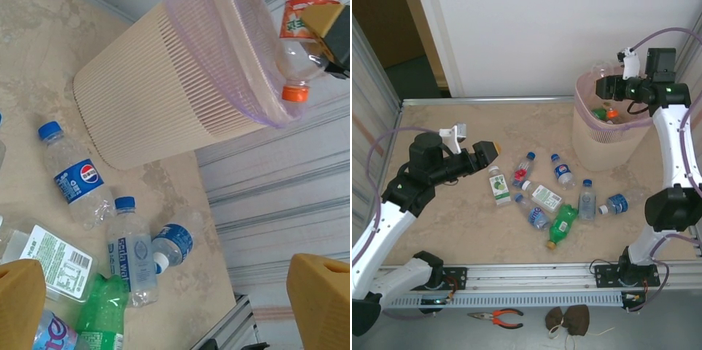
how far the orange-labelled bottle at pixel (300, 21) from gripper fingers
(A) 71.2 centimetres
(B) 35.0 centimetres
B
